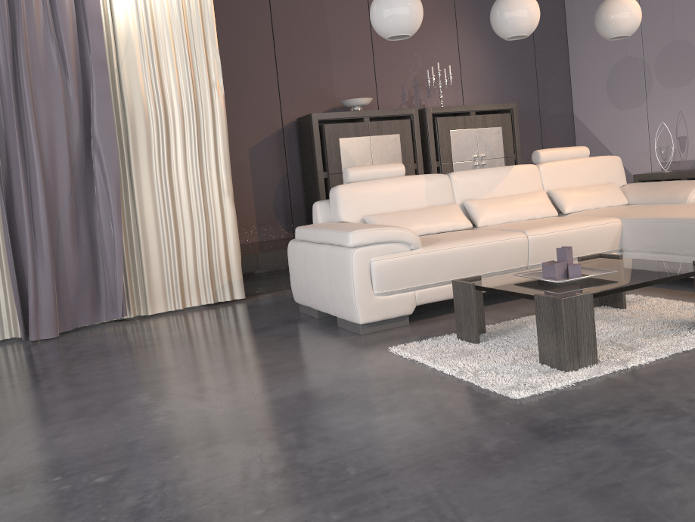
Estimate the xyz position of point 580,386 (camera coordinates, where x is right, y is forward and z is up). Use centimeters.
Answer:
(80, 233, -43)

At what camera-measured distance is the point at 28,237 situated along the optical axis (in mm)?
3986

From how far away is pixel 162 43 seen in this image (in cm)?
442

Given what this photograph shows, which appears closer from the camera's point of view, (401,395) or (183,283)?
(401,395)

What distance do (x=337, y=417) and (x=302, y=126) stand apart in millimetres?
4059

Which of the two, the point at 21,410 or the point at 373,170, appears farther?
the point at 373,170

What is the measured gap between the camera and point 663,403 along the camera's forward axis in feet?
6.87

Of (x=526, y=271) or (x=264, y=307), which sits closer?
(x=526, y=271)

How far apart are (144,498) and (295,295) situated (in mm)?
2328

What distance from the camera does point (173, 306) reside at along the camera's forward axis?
456 cm

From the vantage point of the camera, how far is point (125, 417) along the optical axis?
2497 millimetres

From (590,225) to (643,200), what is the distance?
3.12 ft

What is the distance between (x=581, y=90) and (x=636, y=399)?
5873mm

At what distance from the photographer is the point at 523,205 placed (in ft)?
14.3

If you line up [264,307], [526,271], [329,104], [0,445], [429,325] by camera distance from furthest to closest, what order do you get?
[329,104]
[264,307]
[429,325]
[526,271]
[0,445]

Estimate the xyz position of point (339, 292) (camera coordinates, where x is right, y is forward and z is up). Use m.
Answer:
(-0.04, 3.47, -0.16)

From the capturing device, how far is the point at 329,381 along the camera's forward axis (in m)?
2.67

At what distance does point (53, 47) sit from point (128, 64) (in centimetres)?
48

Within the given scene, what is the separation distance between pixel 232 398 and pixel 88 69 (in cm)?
264

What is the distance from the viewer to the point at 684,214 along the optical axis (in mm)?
3677

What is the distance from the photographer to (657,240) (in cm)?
381

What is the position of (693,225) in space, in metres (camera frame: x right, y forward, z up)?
(1.86, 3.58, 0.19)

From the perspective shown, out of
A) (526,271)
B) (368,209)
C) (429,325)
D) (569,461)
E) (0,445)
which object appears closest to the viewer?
(569,461)
